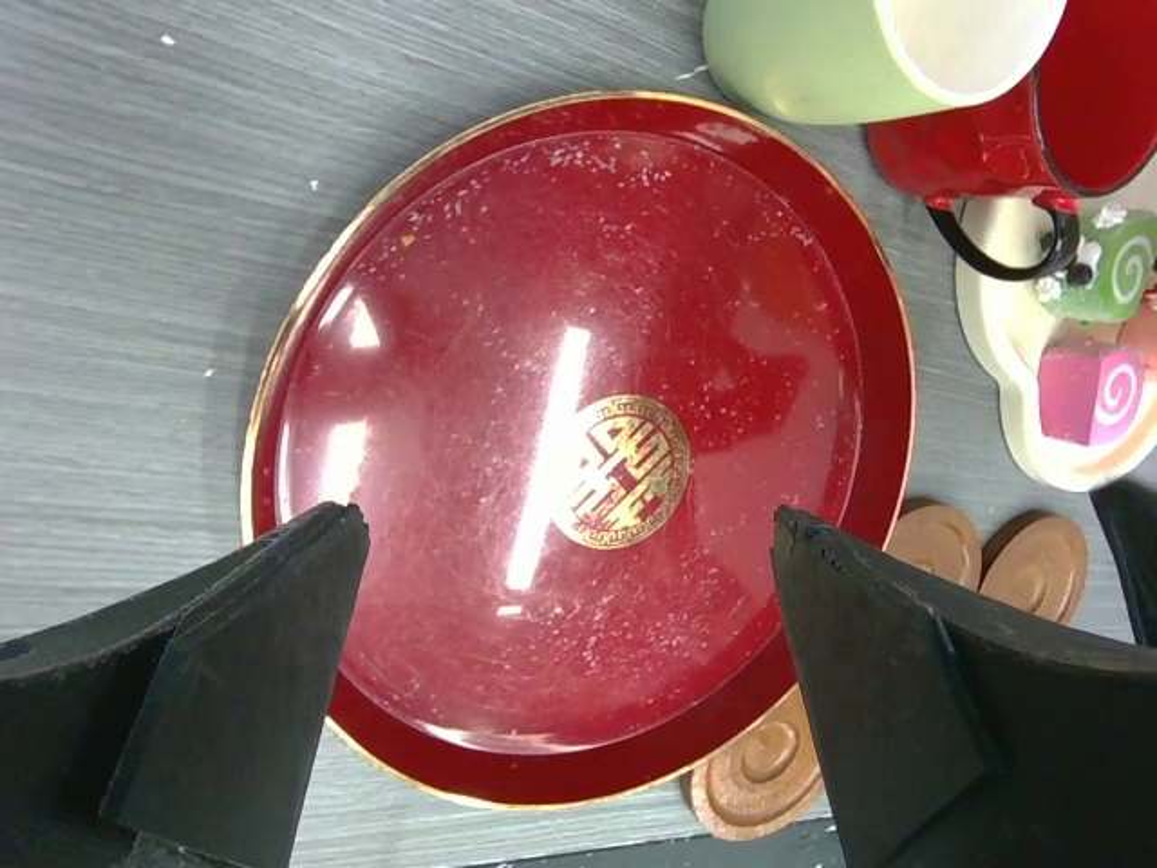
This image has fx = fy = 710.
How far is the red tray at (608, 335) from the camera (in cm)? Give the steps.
True size ≈ 28.9 cm
Edges: (371, 756), (776, 136)
Apparent size = √((776 − 371)² + (756 − 136)²) = 741 px
Depth = focal length × true size ÷ apparent size = 710 × 28.9 ÷ 741 = 27.7 cm
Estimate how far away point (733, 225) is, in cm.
30.4
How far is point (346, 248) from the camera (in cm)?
22.4
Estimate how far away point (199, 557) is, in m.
0.25
